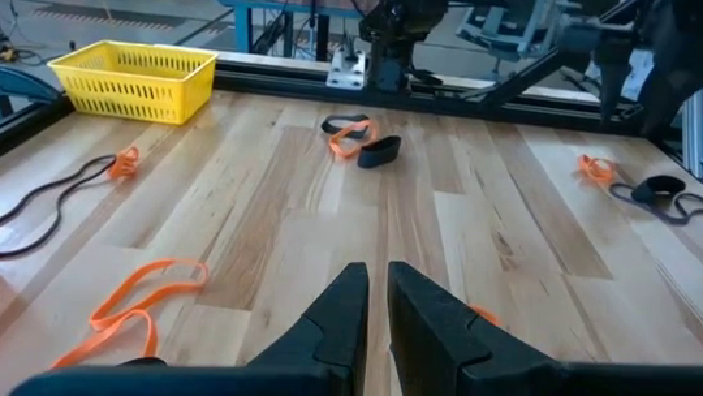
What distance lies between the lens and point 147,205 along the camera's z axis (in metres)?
0.345

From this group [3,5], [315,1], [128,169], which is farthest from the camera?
[3,5]

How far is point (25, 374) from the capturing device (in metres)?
0.212

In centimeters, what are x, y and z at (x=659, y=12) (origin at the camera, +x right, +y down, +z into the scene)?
(25.3, -15.2, 35.3)

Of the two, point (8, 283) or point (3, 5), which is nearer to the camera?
point (8, 283)

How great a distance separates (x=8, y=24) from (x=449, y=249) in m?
4.726

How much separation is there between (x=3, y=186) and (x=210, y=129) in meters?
0.197

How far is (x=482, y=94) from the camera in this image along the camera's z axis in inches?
22.89

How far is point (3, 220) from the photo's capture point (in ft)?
1.018

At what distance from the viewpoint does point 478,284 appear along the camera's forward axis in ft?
1.005

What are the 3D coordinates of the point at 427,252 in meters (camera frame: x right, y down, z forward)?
(0.060, 0.042, 0.331)

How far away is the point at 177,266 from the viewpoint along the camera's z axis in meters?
0.290

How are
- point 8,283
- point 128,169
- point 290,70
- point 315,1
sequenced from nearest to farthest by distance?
point 8,283, point 128,169, point 290,70, point 315,1

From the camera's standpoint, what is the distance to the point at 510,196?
1.365 feet

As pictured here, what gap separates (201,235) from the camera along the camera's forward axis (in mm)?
322

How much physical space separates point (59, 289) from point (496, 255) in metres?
0.311

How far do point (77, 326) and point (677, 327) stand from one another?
0.389 m

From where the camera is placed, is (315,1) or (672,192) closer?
(672,192)

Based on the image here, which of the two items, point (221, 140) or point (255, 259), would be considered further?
point (221, 140)

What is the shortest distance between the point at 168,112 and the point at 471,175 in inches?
13.24

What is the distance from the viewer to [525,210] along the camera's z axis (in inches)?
15.66

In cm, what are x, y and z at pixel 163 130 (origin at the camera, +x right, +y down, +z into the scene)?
(-20.6, -7.3, 45.9)
